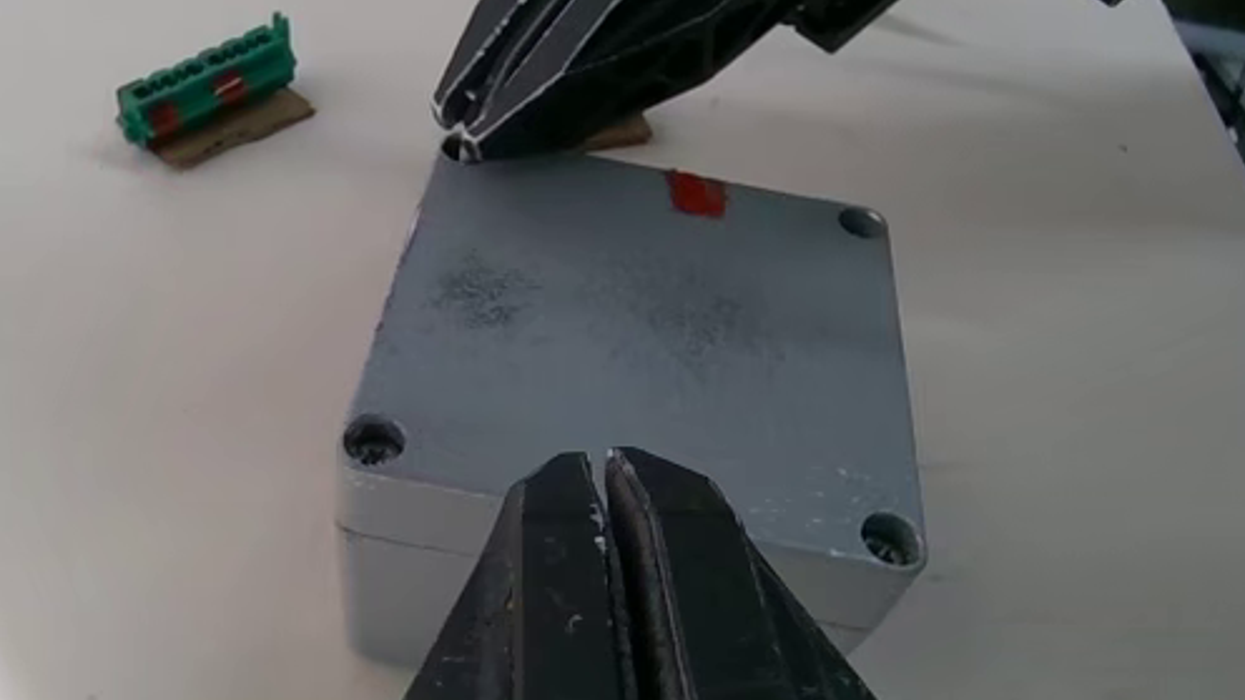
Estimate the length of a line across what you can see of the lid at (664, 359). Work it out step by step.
Real span ≈ 7.5 cm
Opposite edges: (372, 347), (901, 370)
Span in the image = √((901 − 372)² + (370 − 347)²) = 529 px
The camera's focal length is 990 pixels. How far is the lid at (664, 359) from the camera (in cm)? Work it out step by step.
Distance = focal length × real span ÷ span in the image = 990 × 7.5 ÷ 529 = 14.0 cm
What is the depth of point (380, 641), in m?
0.154
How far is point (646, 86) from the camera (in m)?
0.155
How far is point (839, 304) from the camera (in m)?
0.147
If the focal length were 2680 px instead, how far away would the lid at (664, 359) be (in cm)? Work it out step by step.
Distance = focal length × real span ÷ span in the image = 2680 × 7.5 ÷ 529 = 38.0 cm
